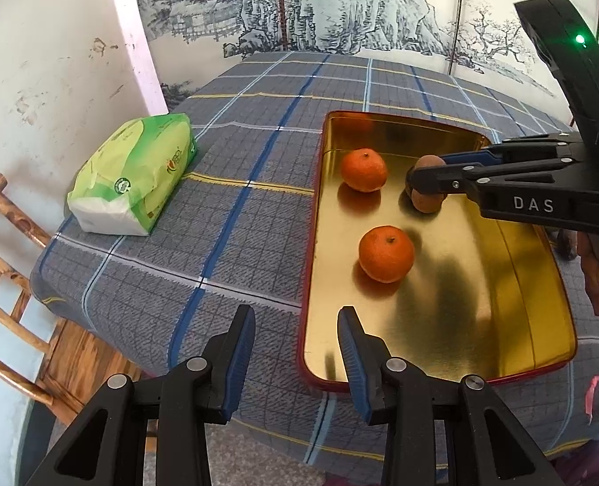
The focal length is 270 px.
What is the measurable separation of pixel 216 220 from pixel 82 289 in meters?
0.143

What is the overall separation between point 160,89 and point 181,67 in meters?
0.140

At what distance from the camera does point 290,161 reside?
0.272 meters

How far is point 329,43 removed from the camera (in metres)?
0.625

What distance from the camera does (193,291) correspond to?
0.606 feet

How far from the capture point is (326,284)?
0.185m

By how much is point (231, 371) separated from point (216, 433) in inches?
29.34

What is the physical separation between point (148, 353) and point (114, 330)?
39 millimetres

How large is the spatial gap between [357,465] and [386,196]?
0.754ft

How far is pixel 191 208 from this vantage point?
235 mm

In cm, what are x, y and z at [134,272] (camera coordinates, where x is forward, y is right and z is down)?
(19.4, -13.6, 2.4)

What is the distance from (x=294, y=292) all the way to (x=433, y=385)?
0.124 metres

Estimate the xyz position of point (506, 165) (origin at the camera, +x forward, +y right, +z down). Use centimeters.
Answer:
(10.8, 11.0, -4.1)

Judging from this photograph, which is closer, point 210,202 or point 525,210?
point 525,210

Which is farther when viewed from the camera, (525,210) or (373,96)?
(373,96)

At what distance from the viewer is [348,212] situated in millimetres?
225

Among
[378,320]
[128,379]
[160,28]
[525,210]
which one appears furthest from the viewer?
[160,28]

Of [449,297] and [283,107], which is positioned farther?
[283,107]

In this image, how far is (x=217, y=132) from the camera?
321mm

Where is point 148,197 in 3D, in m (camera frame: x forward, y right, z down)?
(0.208, -0.131, -0.040)

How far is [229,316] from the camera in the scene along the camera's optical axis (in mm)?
173

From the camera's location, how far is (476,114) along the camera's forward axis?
366 mm

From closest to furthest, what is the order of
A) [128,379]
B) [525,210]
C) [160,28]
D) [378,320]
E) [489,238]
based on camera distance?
[128,379] → [525,210] → [378,320] → [489,238] → [160,28]
